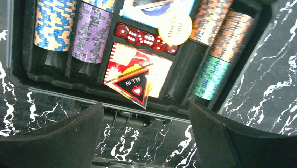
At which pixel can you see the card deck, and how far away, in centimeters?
(120,61), 21.9 centimeters

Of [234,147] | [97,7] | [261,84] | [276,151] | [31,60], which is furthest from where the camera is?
[261,84]

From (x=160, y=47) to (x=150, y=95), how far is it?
3.10 inches

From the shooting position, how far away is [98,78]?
0.231 m

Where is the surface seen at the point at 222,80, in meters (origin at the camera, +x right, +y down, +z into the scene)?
(0.125, -0.009, 0.257)

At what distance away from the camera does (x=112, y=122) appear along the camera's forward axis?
0.885ft

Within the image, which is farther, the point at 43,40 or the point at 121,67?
the point at 121,67

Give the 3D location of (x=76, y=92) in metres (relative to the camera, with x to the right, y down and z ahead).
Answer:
(-0.103, 0.010, 0.215)

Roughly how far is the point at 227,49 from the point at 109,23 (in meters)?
0.173

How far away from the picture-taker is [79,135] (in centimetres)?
9.4

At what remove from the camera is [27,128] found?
0.272 meters

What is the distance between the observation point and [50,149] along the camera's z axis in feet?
0.221

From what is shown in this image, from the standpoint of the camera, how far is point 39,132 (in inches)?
2.91

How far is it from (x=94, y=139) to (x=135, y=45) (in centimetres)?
14.6

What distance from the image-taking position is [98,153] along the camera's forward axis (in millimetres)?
321

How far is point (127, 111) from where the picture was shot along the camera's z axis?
0.237 meters

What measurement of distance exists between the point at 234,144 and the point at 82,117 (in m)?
0.091

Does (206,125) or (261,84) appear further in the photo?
(261,84)
